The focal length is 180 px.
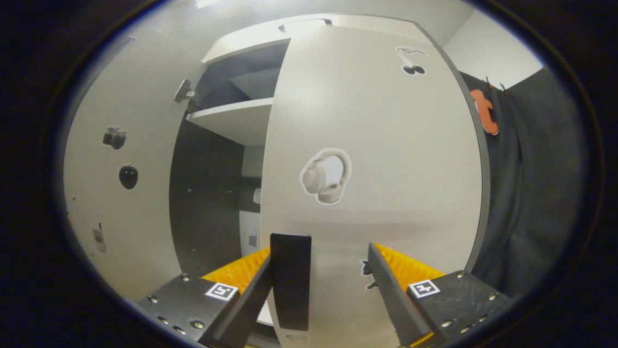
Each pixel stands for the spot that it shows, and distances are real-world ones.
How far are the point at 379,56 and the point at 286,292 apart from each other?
0.316 metres

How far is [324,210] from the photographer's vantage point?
0.145m

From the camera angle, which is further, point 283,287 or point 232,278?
point 283,287

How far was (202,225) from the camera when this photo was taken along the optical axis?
330 mm

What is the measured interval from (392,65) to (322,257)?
25.9cm

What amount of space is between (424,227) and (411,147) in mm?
88

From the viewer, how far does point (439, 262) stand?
0.121 m

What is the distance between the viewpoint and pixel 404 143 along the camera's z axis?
0.145 meters

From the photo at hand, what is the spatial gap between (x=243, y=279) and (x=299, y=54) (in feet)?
0.877

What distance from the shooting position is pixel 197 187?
324mm

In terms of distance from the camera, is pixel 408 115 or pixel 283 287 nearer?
pixel 283 287

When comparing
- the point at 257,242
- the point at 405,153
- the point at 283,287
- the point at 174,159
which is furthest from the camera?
the point at 257,242

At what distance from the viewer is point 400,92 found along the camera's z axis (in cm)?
15.3

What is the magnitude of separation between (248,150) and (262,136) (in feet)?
0.414

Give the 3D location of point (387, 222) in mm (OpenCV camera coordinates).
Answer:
(69, 49, 137)

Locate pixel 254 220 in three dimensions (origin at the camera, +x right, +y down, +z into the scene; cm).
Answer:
(-16.3, 15.4, 48.3)

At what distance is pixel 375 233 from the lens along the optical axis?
13.7 centimetres

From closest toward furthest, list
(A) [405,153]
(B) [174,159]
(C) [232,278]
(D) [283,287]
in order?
(C) [232,278], (D) [283,287], (A) [405,153], (B) [174,159]

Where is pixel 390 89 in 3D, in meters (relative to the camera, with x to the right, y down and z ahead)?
(0.088, -0.107, 0.155)

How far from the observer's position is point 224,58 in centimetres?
26.5

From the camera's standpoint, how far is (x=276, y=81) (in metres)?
0.384

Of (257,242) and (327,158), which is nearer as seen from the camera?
(327,158)

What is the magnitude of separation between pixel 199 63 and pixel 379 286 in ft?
1.623
